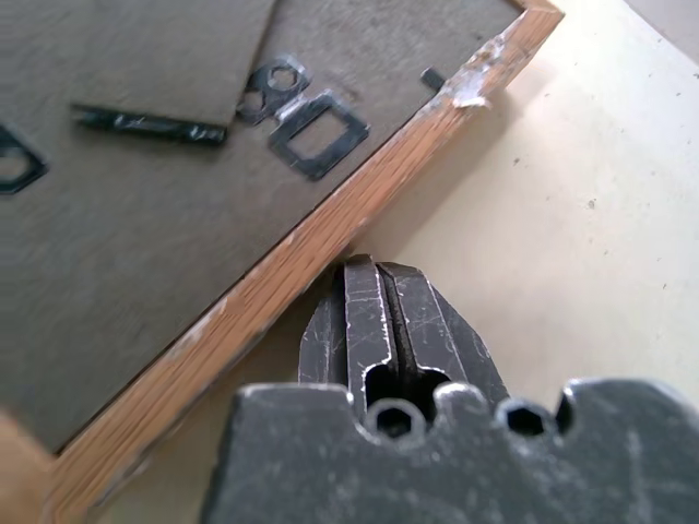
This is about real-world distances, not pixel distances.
Between the spot at pixel 617,365 and the spot at pixel 256,59, how far is it? No need to be exact.
12cm
Between the spot at pixel 646,60 and the spot at pixel 238,233, how far is it? No need to be exact.
17cm
Between the spot at pixel 144,440 and the spot at pixel 178,31, how far is it? No need to be exact.
9cm
How far away from the viewer does the spot at pixel 256,59 sit? No need to be exact.
10cm
